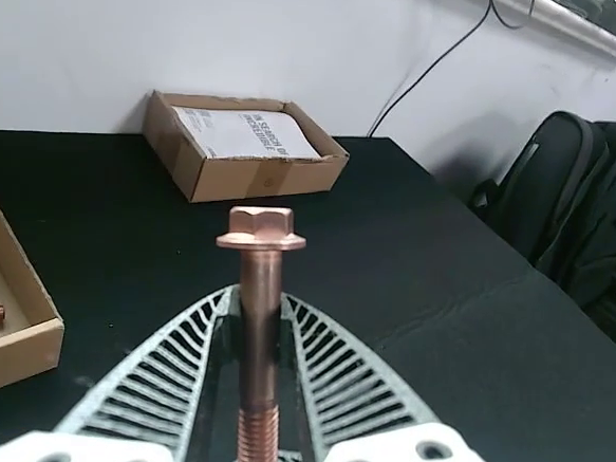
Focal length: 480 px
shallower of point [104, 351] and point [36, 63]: Point [104, 351]
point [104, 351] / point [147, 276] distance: 7 centimeters
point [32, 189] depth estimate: 35 centimeters
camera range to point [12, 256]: 28 centimeters
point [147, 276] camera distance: 34 centimeters
